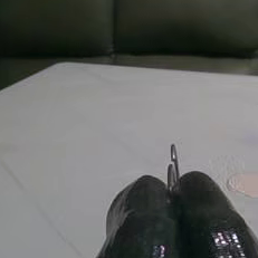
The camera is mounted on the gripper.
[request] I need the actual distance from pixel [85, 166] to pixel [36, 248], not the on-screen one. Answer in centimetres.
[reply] Somewhere around 13 centimetres.
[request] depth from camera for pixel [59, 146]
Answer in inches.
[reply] Depth: 18 inches.
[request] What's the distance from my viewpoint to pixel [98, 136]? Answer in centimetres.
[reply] Maybe 48 centimetres.
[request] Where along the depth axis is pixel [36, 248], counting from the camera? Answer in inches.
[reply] About 11 inches from the camera.
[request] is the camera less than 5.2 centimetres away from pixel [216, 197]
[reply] No.
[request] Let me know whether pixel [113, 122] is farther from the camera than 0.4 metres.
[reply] Yes.
